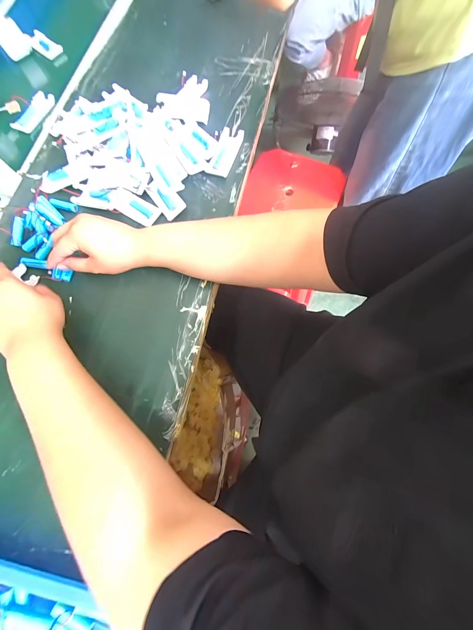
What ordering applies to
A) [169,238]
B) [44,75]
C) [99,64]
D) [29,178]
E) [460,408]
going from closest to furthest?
1. [460,408]
2. [169,238]
3. [29,178]
4. [99,64]
5. [44,75]

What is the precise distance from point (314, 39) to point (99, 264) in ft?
4.197

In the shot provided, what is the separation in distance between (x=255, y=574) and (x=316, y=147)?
143.5 cm

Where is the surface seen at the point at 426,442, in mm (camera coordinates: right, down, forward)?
(129, 87, 178)

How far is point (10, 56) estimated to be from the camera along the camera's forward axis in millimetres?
607

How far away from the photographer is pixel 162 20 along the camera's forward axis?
642 millimetres

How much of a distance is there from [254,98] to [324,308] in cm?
44.9

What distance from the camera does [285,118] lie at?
1268 mm

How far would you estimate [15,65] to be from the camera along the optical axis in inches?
24.49

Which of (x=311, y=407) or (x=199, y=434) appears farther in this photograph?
(x=199, y=434)

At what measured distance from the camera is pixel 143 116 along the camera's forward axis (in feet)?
1.655

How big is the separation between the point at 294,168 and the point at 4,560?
0.994 m

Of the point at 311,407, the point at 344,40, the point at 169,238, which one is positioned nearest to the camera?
the point at 311,407

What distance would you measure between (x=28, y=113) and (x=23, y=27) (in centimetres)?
27.9

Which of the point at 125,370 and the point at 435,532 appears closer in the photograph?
the point at 435,532

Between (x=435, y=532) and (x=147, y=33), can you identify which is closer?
(x=435, y=532)

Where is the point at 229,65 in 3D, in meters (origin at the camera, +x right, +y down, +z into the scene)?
(-0.015, -0.533, 0.561)

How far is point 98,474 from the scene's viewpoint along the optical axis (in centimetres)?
24.5

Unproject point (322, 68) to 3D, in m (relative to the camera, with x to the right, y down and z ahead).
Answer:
(0.413, -1.185, 1.263)

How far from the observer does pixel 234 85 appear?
54.2cm

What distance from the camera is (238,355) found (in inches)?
21.49

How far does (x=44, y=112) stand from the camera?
547 millimetres

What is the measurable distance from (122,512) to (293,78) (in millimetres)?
1901
